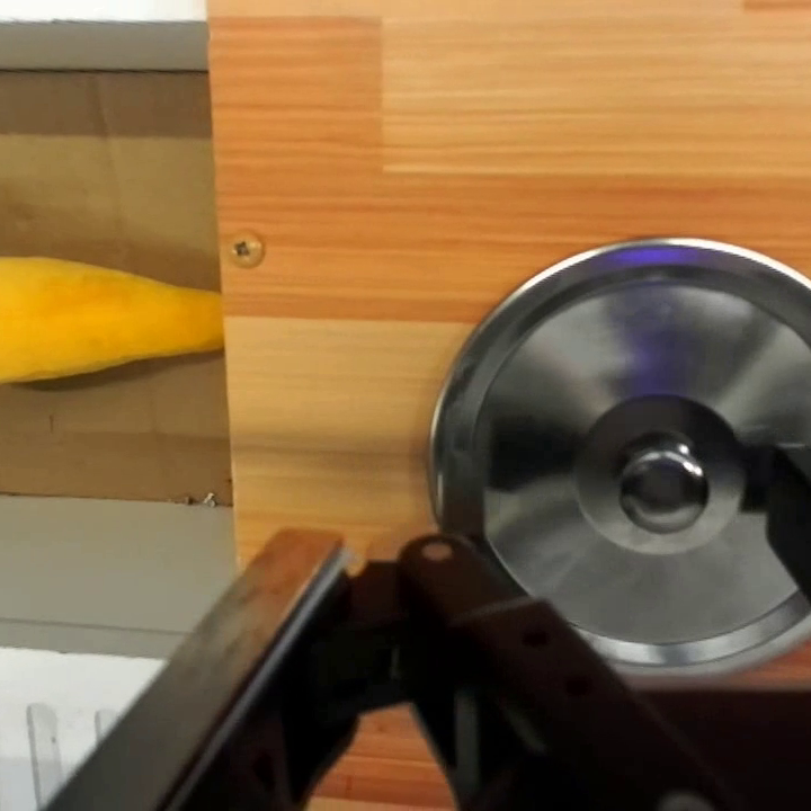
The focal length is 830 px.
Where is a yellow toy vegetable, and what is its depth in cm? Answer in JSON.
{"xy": [10, 319], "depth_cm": 25.6}
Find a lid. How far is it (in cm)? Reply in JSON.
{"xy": [666, 356], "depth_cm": 18.1}
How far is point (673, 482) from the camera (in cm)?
18.5
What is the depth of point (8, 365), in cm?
26.2
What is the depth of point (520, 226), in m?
0.179
